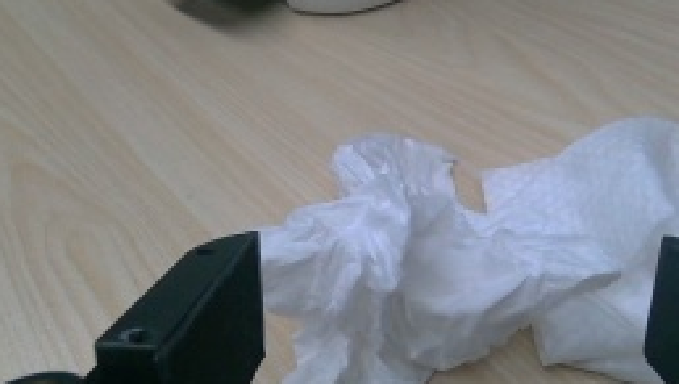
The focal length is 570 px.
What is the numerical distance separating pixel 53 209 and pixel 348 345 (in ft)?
0.44

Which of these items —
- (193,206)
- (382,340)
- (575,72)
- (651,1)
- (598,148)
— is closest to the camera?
(382,340)

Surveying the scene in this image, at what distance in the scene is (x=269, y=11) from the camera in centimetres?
29.2

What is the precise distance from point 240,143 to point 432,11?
0.12 m

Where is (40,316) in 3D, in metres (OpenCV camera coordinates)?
(-0.091, 0.039, 0.183)

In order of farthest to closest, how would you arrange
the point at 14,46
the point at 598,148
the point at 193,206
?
the point at 14,46 → the point at 193,206 → the point at 598,148

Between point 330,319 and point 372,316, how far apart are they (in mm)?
10

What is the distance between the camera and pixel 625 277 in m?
0.14

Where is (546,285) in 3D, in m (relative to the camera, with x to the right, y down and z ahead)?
(0.046, 0.021, 0.122)

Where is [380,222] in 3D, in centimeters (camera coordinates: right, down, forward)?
(0.9, 0.7, 12.8)

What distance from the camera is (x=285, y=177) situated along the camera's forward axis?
0.688ft

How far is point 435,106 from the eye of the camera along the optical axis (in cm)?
22.5

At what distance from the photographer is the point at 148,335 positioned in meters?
0.07

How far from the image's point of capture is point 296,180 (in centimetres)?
20.8

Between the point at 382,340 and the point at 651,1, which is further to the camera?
the point at 651,1

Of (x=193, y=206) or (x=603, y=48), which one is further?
(x=603, y=48)

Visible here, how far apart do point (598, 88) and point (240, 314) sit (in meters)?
0.19

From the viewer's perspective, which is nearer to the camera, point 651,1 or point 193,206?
point 193,206

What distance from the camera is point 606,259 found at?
0.409 feet

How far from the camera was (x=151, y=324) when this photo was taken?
0.07 meters

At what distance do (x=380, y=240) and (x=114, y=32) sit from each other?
22.6cm

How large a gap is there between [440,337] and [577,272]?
36mm

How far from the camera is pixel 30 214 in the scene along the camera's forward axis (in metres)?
0.21
